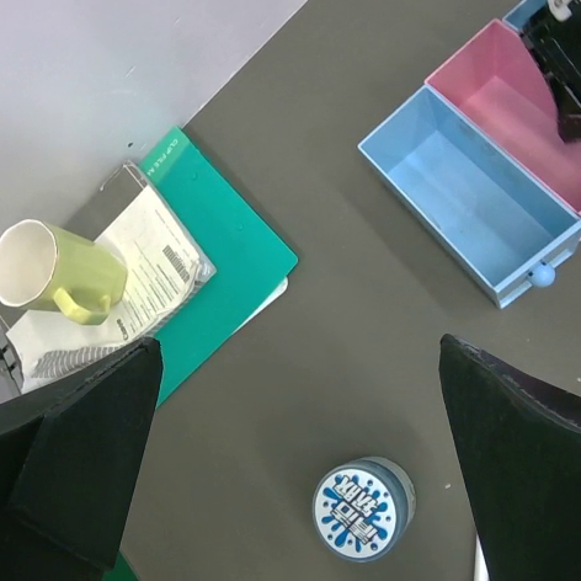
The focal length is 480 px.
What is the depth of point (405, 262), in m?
0.435
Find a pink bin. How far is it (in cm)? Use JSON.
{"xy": [494, 81], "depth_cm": 44.1}
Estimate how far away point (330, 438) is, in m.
0.422
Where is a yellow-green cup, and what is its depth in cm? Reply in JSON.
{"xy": [62, 278], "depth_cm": 43.4}
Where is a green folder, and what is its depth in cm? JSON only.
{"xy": [251, 257], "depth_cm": 48.7}
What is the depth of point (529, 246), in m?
0.394
